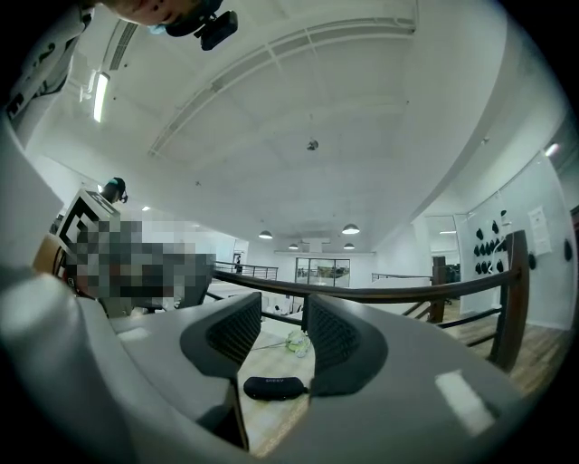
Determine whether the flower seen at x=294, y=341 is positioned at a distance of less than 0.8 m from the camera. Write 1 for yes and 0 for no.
1
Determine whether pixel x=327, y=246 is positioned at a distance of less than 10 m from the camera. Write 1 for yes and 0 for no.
1
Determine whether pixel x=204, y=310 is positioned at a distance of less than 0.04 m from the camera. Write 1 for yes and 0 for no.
0
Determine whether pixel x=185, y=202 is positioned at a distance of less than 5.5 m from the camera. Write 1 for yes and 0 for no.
1
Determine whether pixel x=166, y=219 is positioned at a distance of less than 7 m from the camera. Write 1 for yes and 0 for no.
1
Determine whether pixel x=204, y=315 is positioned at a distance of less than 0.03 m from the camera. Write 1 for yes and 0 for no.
0
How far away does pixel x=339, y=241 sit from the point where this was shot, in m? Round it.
6.0
